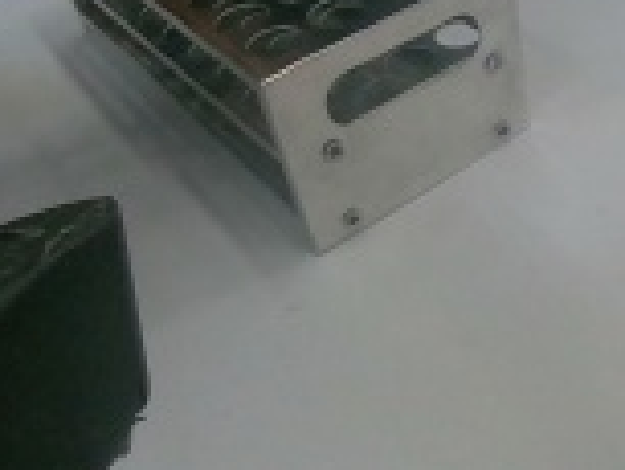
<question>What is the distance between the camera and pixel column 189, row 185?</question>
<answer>372 millimetres</answer>
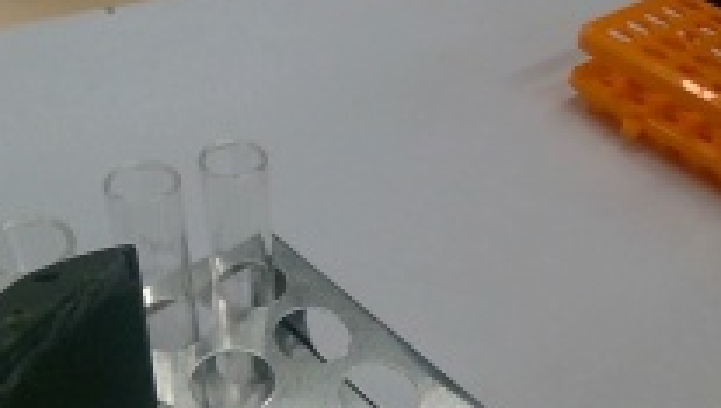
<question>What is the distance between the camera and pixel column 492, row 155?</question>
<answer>391 millimetres</answer>
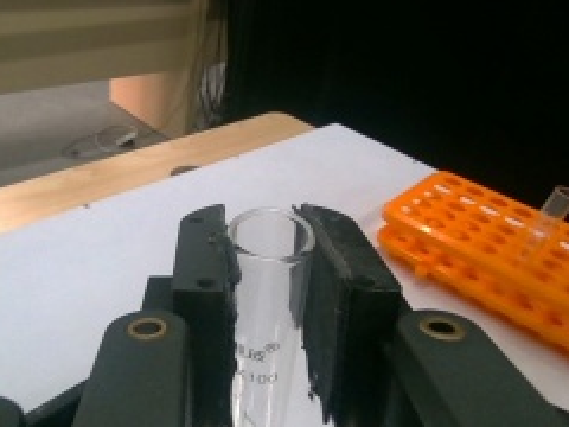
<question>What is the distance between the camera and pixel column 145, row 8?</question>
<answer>1665 millimetres</answer>
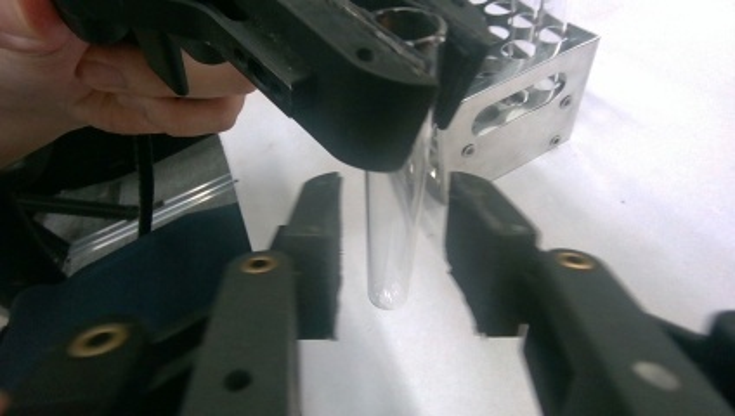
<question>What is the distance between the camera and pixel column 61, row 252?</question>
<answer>1211 millimetres</answer>
